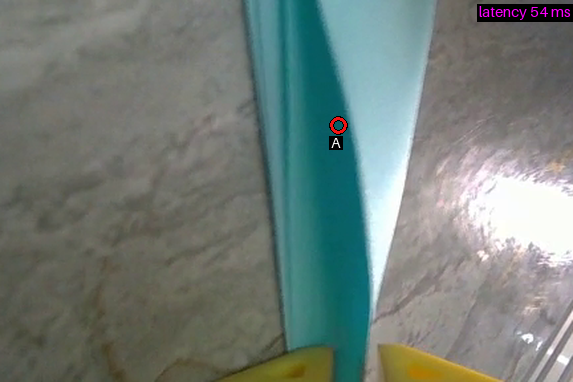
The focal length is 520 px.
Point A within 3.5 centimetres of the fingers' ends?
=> no
